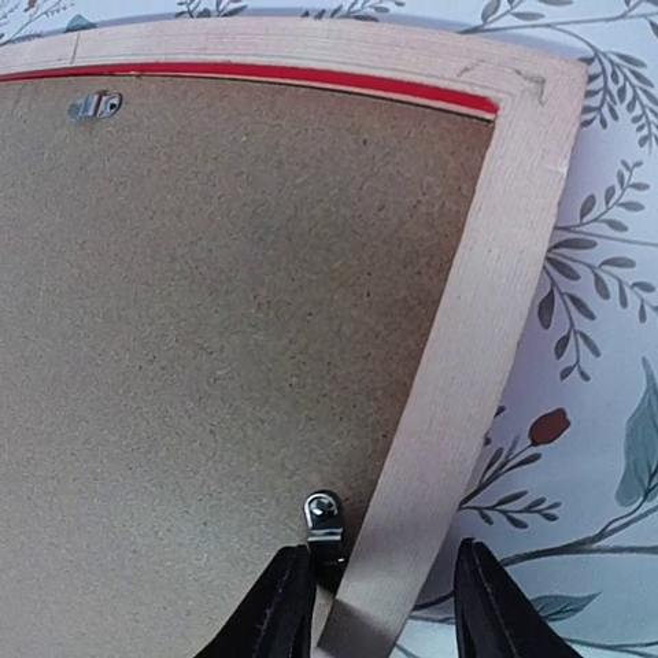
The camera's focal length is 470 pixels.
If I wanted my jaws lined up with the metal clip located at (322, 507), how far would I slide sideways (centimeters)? Estimate: 1.3 cm left.
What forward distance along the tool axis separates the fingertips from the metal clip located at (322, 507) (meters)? 0.011 m or so.
